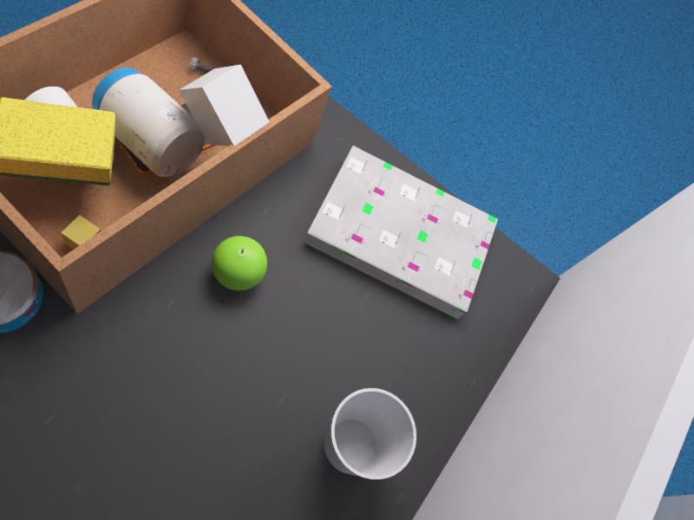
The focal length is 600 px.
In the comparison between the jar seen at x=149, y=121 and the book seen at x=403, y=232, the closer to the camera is the jar.
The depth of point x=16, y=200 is 70 cm.
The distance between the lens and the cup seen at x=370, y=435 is 69 cm.
